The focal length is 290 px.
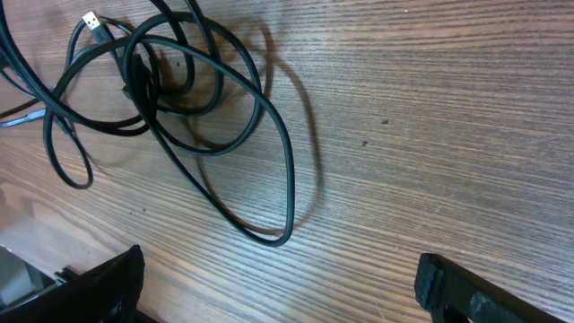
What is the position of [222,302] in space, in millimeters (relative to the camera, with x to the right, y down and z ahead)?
(-68, 157, 320)

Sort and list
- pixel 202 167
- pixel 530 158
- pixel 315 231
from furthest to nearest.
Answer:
pixel 202 167 > pixel 315 231 > pixel 530 158

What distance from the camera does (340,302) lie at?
239mm

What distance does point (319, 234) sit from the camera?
9.02 inches

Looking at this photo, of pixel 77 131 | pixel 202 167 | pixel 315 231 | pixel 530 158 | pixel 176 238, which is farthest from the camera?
pixel 77 131

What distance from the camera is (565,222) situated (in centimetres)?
15.1

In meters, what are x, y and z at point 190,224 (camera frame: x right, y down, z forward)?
(-0.099, 0.068, 0.307)

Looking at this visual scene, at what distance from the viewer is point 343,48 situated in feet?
0.594

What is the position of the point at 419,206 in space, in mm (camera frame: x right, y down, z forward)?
(87, 29, 185)

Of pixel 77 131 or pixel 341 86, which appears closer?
pixel 341 86

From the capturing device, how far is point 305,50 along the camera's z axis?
0.193 metres

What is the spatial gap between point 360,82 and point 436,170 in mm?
70

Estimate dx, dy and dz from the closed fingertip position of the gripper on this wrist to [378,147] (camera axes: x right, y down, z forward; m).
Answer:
(0.061, -0.043, 0.093)

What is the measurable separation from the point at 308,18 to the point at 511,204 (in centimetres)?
16.2

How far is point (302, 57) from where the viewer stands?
0.195 meters

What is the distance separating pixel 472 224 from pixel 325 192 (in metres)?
0.094

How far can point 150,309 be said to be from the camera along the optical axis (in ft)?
1.346

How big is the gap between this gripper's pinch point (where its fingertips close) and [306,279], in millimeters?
170

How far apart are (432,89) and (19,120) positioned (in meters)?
0.565

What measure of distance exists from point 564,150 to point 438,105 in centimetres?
6.2

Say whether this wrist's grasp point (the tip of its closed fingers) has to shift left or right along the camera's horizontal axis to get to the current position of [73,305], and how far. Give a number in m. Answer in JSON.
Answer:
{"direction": "left", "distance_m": 0.047}

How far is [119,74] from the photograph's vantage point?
29.5cm

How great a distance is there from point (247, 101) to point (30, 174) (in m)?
0.482

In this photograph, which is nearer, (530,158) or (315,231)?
(530,158)

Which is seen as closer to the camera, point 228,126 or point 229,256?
point 228,126

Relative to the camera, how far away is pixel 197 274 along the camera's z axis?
1.076 ft

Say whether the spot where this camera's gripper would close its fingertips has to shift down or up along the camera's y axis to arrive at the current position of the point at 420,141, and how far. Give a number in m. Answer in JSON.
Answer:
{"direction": "up", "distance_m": 0.047}
